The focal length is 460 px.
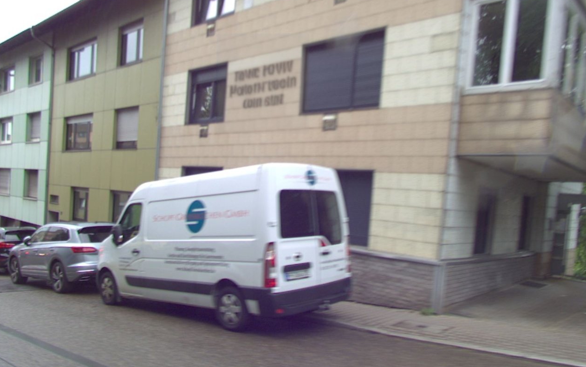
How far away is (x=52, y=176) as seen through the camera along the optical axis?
19708mm

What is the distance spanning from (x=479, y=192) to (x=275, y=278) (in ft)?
16.2

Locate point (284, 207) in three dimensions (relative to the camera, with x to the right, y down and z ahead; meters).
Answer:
(-0.12, 0.33, 6.46)

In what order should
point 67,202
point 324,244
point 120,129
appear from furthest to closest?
point 67,202, point 120,129, point 324,244

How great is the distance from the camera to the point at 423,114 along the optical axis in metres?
8.54

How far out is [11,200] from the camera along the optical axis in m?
22.9

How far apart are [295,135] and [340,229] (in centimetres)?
364

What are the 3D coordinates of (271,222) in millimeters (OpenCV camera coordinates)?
(-289, 521, 6299)

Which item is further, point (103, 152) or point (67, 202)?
point (67, 202)

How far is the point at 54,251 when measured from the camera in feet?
35.8

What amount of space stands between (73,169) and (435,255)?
49.9 feet

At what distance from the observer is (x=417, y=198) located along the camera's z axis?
333 inches

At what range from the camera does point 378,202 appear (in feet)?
29.4

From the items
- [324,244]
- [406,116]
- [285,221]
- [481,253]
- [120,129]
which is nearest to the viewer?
[285,221]

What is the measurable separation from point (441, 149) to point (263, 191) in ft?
11.7

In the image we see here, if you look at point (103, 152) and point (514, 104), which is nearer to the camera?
point (514, 104)

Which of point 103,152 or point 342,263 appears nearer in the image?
point 342,263

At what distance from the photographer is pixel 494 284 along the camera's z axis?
1003 centimetres

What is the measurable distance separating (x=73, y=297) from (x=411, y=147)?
26.2 feet

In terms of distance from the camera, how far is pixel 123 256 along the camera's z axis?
865cm

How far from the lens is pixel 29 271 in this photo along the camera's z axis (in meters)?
11.9

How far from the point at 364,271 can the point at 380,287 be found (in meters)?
0.43

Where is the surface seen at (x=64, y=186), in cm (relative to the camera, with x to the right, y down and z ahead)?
(-942, 11, 1882)
